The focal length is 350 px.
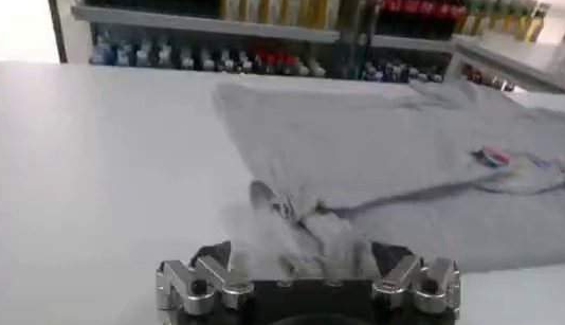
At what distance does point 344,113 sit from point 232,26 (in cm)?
85.1

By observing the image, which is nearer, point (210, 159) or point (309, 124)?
point (210, 159)

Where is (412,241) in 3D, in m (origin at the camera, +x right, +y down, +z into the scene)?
(0.100, 0.061, 0.269)

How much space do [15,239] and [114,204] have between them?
0.204 feet

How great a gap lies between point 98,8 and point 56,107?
86.3 centimetres

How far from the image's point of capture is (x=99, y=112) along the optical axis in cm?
37.7

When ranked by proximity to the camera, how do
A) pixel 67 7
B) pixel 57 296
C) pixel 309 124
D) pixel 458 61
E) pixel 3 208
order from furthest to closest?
pixel 458 61 → pixel 67 7 → pixel 309 124 → pixel 3 208 → pixel 57 296

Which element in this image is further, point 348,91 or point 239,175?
point 348,91

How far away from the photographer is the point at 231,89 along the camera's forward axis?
48.6 centimetres

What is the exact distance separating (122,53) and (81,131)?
3.236ft

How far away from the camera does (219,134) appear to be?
14.71 inches

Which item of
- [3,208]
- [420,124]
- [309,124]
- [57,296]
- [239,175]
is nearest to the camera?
[57,296]

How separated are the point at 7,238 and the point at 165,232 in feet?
0.314

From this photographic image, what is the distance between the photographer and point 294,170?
0.330m

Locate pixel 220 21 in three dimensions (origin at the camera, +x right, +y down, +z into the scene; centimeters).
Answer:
(-20.8, -47.1, 116.6)

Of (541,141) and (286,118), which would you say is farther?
(541,141)

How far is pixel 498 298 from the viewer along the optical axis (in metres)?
0.234

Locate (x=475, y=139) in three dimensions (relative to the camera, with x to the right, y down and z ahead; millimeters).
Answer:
(255, -31, 460)

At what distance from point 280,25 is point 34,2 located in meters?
1.122

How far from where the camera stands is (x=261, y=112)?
435mm

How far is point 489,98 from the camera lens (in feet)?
2.010

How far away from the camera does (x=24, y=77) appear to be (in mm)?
425

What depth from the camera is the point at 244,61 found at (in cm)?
129.8
